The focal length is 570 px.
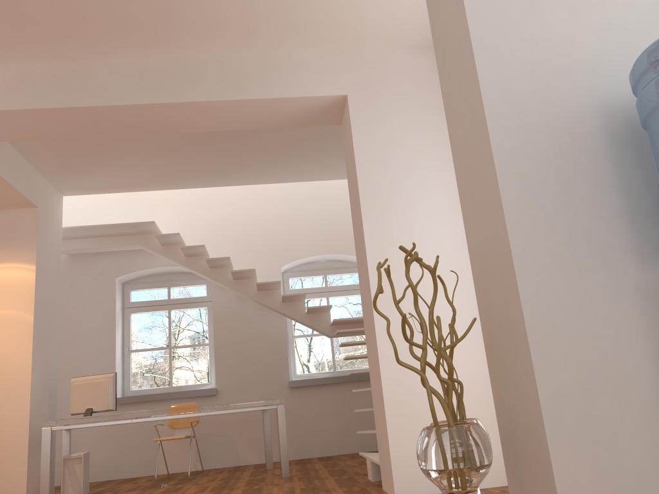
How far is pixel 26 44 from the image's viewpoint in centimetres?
419

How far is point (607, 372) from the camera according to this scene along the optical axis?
62.5 inches

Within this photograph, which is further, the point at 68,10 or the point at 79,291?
the point at 79,291

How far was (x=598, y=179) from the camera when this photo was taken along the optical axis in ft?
5.74

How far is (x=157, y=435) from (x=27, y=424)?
2.11 m

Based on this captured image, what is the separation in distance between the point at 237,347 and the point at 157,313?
108 inches

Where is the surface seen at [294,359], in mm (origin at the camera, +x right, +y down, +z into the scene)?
(-501, 1603, 8149)

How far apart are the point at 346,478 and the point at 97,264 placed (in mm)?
4815

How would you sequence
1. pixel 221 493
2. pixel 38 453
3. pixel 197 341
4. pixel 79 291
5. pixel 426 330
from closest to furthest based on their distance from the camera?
1. pixel 426 330
2. pixel 221 493
3. pixel 38 453
4. pixel 79 291
5. pixel 197 341

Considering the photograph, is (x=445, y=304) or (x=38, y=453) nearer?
(x=445, y=304)

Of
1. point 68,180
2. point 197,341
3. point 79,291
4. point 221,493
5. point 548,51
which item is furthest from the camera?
point 197,341

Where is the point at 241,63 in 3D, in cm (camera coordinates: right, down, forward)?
(-70, -146, 455)

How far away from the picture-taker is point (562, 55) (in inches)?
73.5

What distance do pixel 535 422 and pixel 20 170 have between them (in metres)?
5.73

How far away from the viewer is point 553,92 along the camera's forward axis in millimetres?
1824

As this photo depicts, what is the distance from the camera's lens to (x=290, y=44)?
4.49 m

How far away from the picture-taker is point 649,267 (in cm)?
168

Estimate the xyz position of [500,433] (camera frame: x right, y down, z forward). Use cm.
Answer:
(55, 61, 185)

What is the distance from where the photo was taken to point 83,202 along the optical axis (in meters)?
8.20

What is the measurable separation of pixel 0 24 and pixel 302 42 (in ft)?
7.01

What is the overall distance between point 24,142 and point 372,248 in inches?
146

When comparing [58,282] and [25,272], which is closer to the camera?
[25,272]

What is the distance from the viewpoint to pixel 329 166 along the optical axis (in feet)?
22.5
